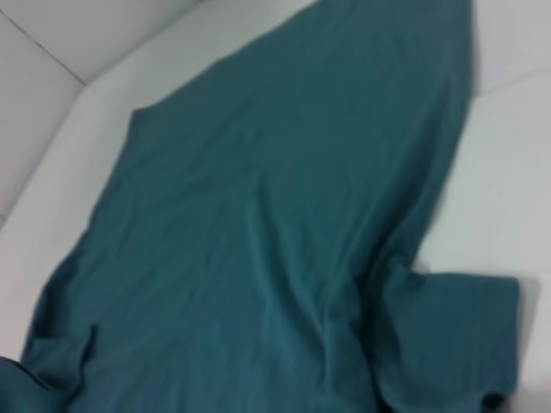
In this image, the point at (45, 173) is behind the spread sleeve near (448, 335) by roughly 28.8 inches.
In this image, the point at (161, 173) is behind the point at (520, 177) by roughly 13.5 inches.
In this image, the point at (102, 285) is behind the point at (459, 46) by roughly 6.0 inches.
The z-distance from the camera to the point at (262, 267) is 16.2 inches.
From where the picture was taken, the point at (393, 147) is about 15.6 inches away.
